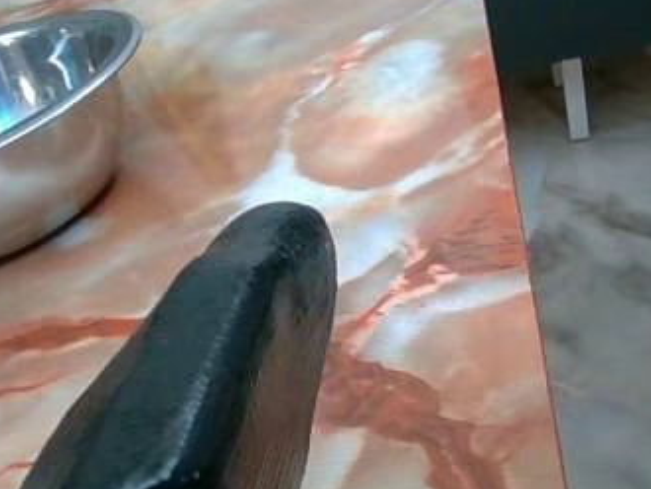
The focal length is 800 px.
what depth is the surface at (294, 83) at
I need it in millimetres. around 297 mm
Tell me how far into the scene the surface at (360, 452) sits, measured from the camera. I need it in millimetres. around 144 mm
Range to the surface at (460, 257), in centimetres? around 18 cm
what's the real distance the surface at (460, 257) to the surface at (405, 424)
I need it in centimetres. around 5 cm
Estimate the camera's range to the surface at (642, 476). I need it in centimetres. around 97 cm
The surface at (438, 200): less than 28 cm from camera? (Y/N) Y
